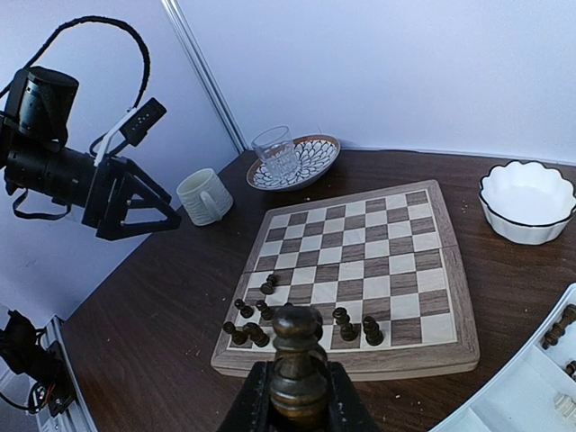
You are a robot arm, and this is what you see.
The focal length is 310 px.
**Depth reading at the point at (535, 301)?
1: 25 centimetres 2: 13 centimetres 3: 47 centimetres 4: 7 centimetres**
1

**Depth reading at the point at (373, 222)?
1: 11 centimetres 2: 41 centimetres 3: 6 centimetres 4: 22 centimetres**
2

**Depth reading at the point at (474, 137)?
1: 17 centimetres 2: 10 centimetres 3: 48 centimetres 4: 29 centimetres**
3

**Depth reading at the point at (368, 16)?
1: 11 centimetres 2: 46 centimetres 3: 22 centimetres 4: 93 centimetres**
2

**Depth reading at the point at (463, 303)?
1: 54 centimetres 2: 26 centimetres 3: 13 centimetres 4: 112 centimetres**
2

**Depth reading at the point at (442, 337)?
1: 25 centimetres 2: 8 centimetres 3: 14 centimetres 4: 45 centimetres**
1

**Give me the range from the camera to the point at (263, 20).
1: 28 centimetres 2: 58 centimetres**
2

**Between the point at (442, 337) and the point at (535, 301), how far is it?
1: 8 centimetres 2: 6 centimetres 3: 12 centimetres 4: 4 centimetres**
3

